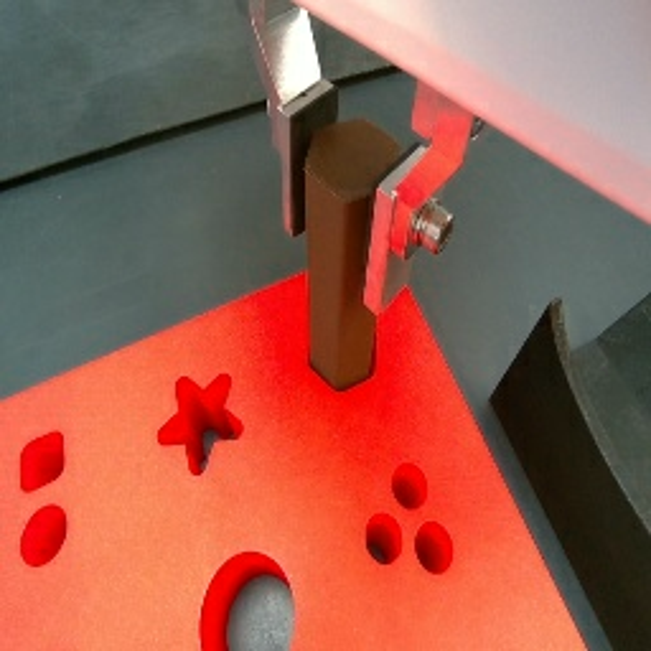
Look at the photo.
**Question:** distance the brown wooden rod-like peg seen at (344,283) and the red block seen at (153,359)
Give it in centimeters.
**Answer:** 10.4 centimeters.

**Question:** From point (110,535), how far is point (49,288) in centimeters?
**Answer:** 17.2 centimeters.

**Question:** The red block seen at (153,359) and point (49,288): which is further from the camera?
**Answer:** Point (49,288).

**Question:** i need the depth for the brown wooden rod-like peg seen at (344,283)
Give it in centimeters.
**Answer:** 14.4 centimeters.

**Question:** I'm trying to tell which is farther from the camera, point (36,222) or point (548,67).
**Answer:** Point (36,222).

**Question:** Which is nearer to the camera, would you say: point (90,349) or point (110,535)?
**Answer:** Point (110,535).

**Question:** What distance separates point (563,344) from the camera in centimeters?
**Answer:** 17.6 centimeters.

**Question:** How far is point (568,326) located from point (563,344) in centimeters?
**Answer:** 9.9 centimeters.

